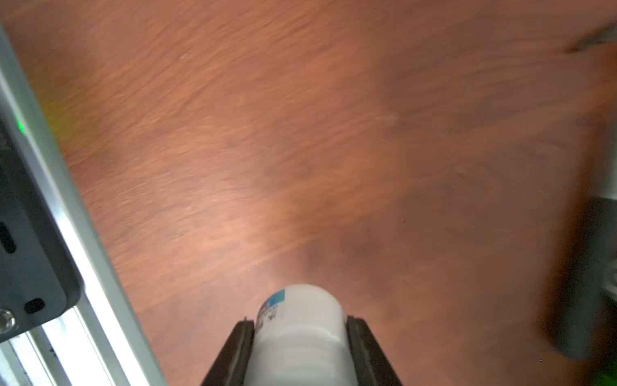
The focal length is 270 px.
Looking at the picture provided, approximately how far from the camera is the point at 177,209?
13.9 centimetres

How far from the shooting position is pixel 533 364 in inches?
6.30

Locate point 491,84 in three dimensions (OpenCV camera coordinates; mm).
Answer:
(93, -51, 138)

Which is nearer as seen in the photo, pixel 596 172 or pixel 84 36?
pixel 84 36

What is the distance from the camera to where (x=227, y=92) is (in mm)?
133

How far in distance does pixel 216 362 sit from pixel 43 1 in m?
0.166

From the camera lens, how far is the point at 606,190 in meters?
0.144

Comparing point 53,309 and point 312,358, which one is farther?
point 53,309

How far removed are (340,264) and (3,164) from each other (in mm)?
168

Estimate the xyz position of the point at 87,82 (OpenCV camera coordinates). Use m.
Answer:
(-0.107, -0.050, 0.128)

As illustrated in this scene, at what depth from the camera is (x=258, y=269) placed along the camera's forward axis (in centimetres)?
14.6

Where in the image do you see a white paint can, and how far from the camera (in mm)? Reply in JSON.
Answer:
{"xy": [298, 365], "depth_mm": 69}

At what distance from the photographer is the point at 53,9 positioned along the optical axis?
0.401 ft

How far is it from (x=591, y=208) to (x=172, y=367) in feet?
0.788

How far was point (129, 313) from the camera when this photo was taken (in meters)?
0.147

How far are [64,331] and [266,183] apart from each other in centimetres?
13.2

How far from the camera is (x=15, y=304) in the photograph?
13.3cm

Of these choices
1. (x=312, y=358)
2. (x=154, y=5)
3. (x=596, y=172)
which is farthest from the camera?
(x=596, y=172)
